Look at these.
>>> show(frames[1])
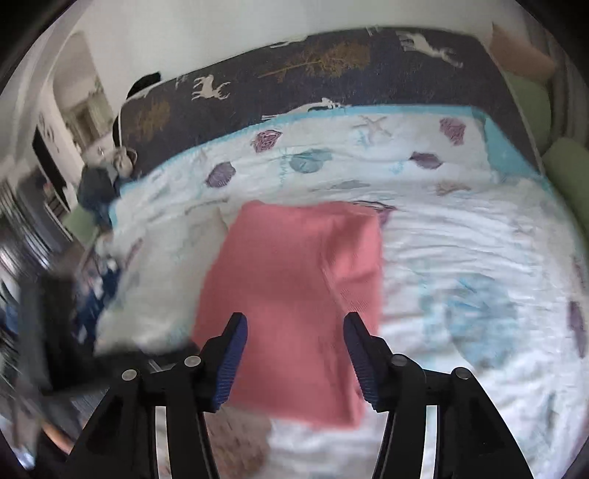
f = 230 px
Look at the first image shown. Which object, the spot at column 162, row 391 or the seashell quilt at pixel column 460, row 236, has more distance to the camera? the seashell quilt at pixel column 460, row 236
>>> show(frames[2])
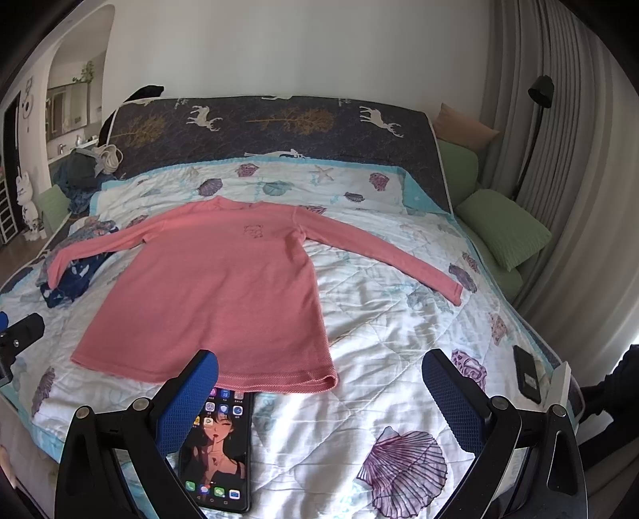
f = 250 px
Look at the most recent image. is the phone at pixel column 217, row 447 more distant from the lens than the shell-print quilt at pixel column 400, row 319 no
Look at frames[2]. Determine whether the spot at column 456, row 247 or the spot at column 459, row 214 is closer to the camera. the spot at column 456, row 247
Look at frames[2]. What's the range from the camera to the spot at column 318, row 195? 34.6 in
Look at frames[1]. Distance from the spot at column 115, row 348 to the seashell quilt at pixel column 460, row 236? 20.0 in
